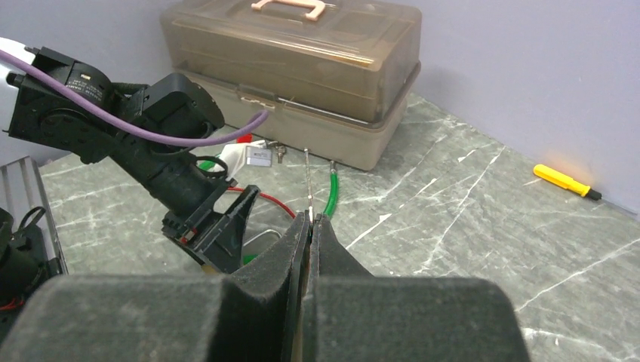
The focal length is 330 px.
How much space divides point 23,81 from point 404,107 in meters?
0.51

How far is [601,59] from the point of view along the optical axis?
435 millimetres

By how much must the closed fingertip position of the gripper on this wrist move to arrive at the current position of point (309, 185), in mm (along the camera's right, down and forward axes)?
(-23, -9, 412)

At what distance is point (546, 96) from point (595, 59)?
0.08 meters

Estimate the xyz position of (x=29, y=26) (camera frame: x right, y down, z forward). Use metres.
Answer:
(-0.479, -0.248, 0.525)

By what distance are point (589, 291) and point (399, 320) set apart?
0.54m

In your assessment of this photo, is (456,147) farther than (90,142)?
Yes

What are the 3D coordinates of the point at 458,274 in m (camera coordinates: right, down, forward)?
(0.183, 0.132, 0.449)

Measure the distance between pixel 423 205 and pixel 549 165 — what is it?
241 mm

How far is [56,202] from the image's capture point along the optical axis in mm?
562

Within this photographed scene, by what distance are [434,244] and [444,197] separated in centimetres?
9.2

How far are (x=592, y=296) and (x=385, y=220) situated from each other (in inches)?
11.17

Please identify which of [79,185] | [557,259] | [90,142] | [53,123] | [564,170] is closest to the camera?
[53,123]

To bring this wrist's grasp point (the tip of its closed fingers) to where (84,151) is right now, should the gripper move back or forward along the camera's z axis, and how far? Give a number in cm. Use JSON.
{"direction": "forward", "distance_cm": 14.9}

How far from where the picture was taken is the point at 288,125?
0.56 meters

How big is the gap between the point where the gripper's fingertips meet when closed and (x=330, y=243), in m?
0.05

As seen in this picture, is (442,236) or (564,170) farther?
(564,170)

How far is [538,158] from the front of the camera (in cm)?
57.1

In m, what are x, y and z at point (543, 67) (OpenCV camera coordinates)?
(0.332, -0.171, 0.495)

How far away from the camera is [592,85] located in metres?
0.46

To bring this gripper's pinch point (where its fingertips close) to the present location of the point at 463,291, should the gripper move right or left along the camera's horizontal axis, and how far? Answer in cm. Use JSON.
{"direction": "right", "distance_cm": 1.9}

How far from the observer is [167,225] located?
0.39 metres

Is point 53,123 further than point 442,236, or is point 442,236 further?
point 442,236

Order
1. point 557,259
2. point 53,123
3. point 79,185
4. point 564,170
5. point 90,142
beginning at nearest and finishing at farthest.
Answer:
point 53,123 → point 90,142 → point 557,259 → point 564,170 → point 79,185

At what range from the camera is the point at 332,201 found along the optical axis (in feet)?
1.75

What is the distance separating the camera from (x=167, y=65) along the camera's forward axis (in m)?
0.70

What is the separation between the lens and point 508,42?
1.703 ft
